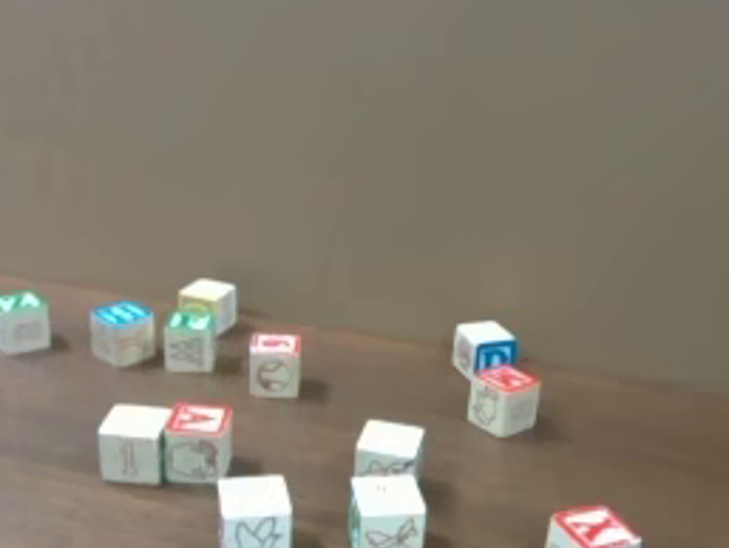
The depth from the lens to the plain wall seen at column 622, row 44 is 22 in.
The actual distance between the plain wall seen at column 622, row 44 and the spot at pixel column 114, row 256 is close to 15 in.
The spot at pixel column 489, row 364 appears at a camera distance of 23 in.
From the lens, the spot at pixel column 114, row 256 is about 28 in away.
